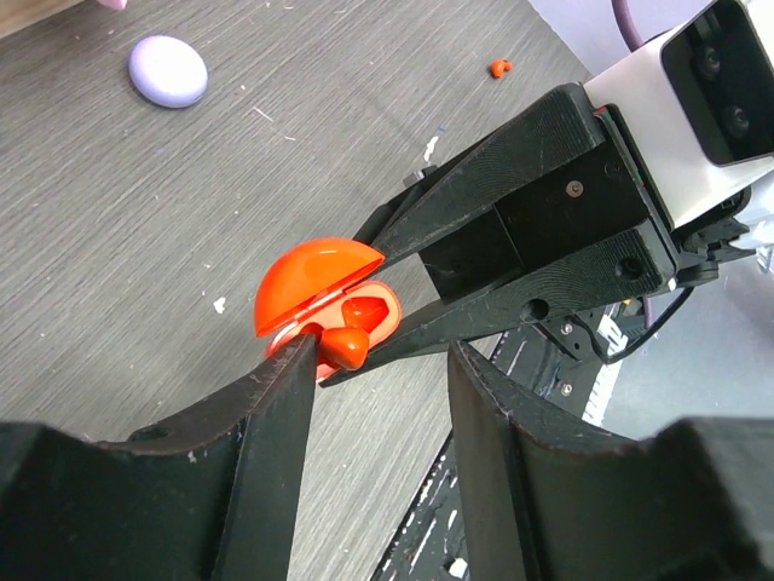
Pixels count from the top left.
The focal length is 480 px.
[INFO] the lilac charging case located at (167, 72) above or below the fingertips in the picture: above
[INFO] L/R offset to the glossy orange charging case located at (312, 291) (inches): left by 0.8
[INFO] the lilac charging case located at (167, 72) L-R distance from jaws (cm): left by 14.4
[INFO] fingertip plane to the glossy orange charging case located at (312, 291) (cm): 0.7
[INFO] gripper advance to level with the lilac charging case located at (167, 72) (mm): 227
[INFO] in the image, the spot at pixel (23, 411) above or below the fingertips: below
